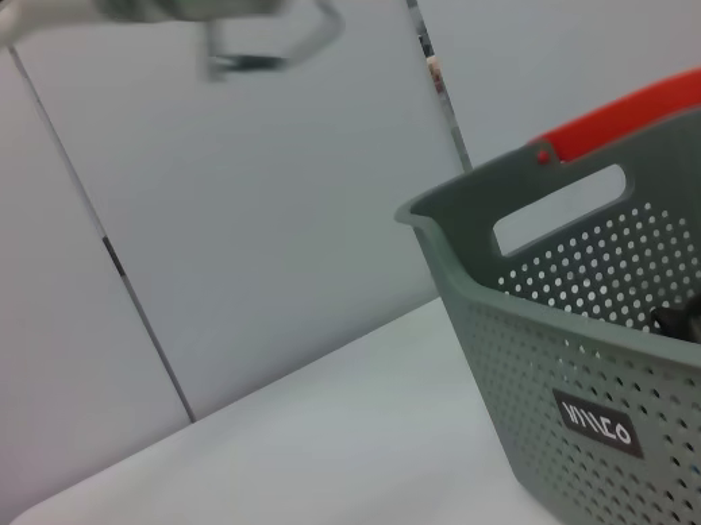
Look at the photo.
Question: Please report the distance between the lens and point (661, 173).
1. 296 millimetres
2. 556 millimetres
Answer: 2.

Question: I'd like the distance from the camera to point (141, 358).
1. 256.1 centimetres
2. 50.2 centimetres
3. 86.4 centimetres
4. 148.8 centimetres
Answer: 3.

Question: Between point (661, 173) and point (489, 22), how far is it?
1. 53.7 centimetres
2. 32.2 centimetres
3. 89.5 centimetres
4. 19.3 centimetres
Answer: 2.

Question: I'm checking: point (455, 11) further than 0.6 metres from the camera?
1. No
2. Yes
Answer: 2.

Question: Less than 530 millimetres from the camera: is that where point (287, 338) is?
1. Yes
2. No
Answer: 2.

